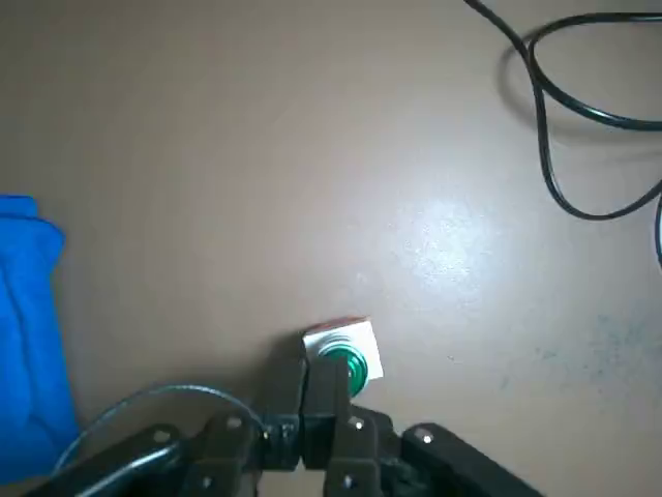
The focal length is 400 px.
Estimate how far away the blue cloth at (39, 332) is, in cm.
24.7
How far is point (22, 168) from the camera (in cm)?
26.4
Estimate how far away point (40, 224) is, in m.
0.251
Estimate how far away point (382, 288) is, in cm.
25.6
